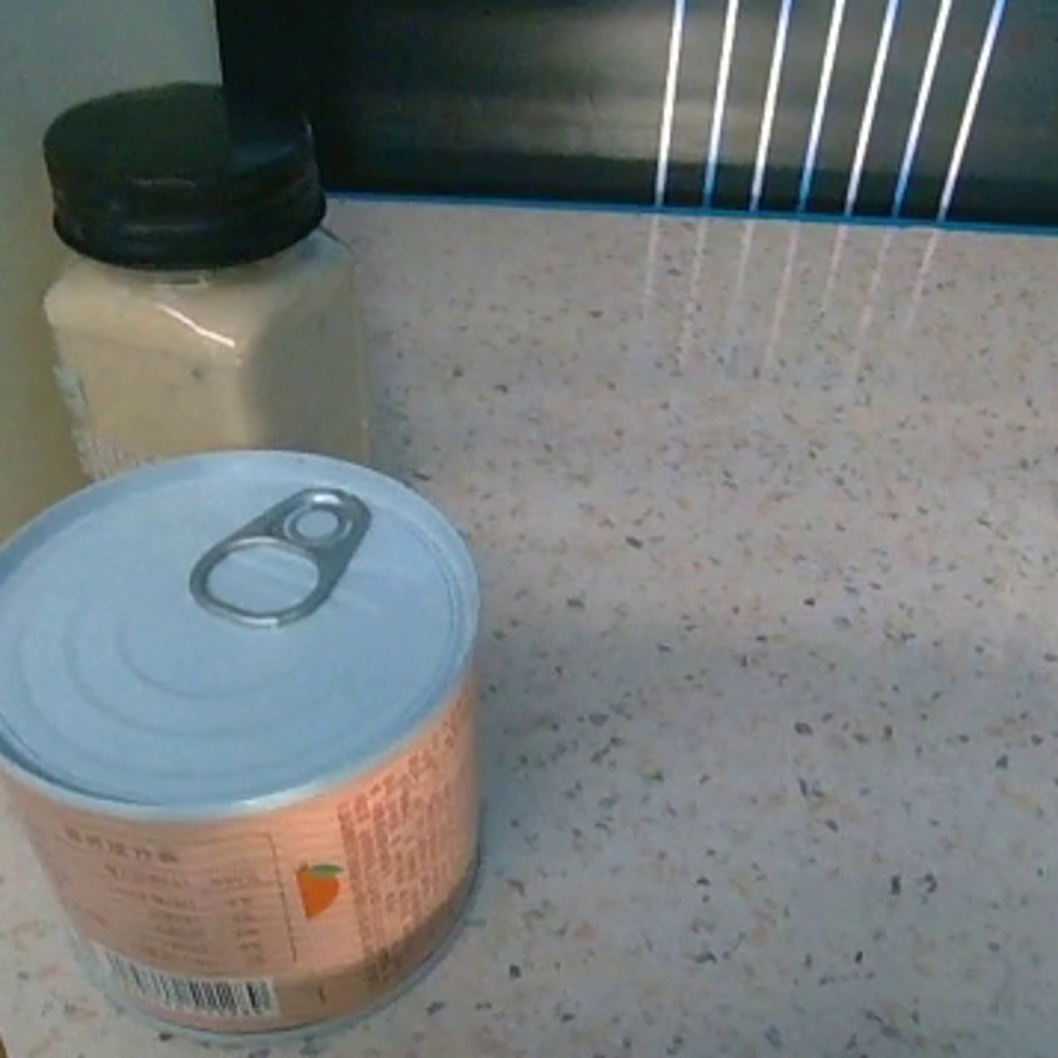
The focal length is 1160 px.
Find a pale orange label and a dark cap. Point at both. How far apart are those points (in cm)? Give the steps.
Pale orange label: at (283, 917), depth ≈ 16.3 cm
Dark cap: at (158, 188), depth ≈ 17.1 cm
Offset across the image ≈ 10.8 cm
Depth offset = 17.1 − 16.3 = 0.8 cm
Straight-line distance = √(offset across the image² + depth offset²) = √(10.8² + 0.8²) = 10.8 cm
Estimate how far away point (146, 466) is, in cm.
18.9
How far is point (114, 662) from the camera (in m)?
0.161
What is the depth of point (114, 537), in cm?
18.0
